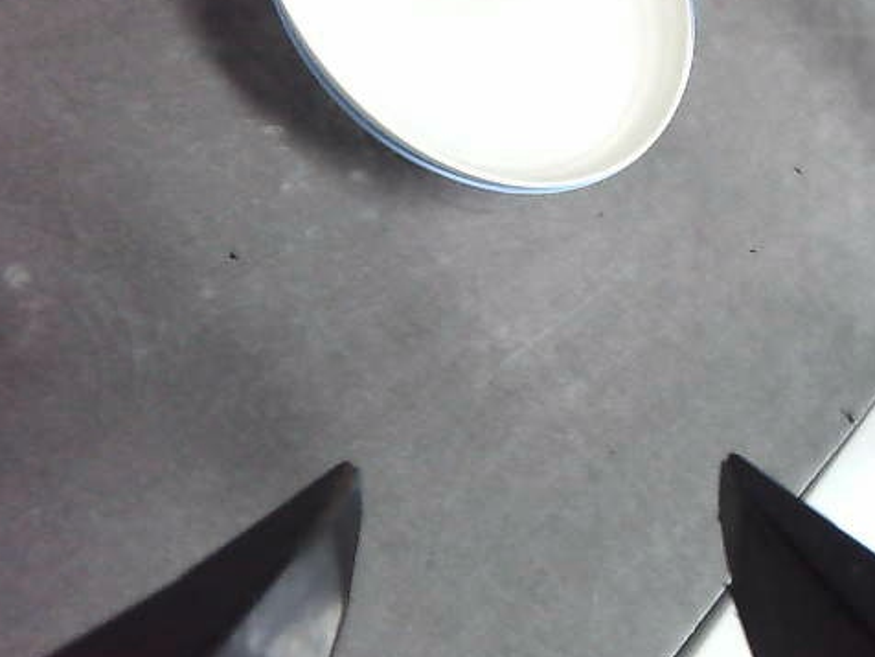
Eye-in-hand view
Determine how far the end effector tips are from the blue plate @ (379, 131). (in mm)
262

How do I get my jaws over to the white plate @ (477, 6)? Need all three directions. (in mm)
34 left, 54 up, 340 forward

